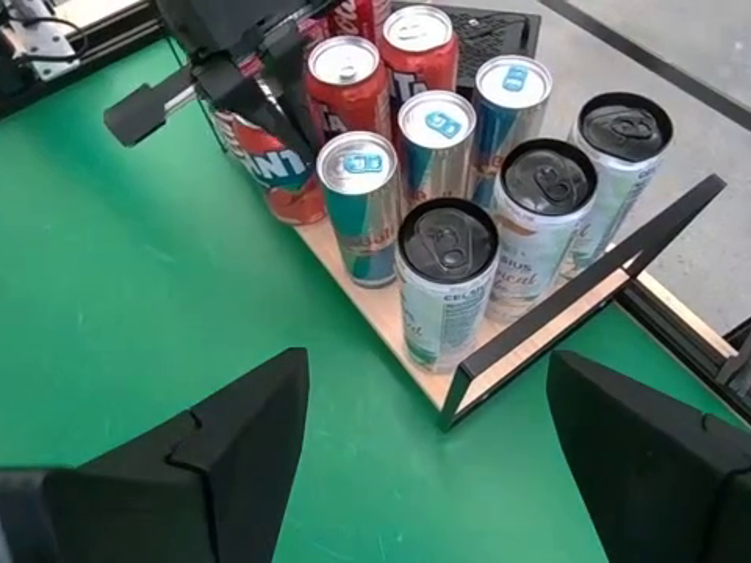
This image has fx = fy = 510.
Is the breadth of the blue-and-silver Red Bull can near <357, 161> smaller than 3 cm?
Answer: no
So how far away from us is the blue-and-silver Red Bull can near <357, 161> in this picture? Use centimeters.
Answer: about 34 cm
